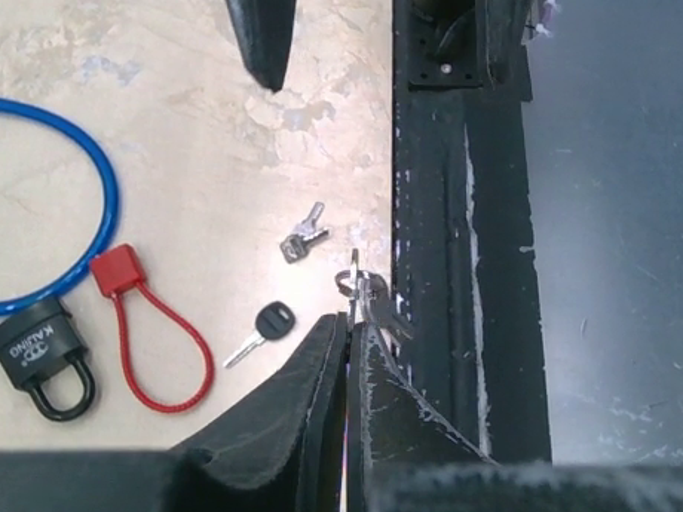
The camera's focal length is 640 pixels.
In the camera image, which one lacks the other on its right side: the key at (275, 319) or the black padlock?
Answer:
the key
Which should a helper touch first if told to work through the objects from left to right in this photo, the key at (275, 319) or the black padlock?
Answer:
the black padlock
